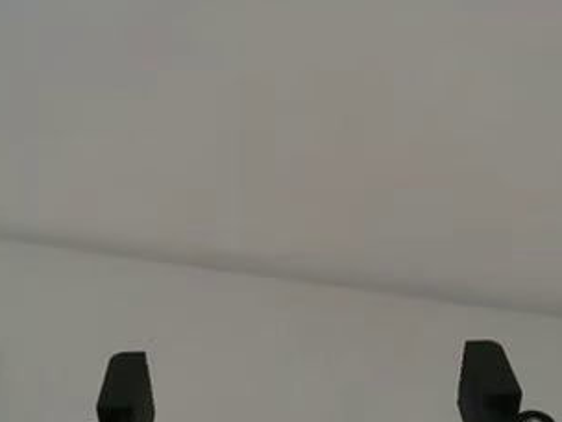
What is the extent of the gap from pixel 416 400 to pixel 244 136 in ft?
0.573

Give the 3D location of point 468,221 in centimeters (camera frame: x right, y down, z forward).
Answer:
(10.6, 0.6, 41.3)

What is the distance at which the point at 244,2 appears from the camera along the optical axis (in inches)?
15.05

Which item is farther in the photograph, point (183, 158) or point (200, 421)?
point (183, 158)

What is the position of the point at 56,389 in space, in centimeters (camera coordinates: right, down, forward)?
(-11.2, 8.9, 35.4)

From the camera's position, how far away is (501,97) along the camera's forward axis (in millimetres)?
375

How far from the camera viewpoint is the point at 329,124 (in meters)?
0.405

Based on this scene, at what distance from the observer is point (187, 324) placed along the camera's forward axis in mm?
402

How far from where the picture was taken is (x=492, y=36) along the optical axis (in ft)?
1.190

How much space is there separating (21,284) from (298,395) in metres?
0.188

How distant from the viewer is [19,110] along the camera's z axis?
445 millimetres

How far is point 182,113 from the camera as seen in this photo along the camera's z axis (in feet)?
1.383

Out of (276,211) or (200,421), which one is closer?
(200,421)

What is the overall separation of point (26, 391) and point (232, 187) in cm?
16.5

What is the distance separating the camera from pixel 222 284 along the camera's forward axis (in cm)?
43.7

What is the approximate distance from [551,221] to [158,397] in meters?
0.233

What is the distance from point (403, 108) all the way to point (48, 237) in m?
0.249

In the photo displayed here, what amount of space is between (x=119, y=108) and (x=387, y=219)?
169 millimetres

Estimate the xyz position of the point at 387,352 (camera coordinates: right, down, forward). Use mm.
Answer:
(57, 77, 388)

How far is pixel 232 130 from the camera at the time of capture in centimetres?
41.9
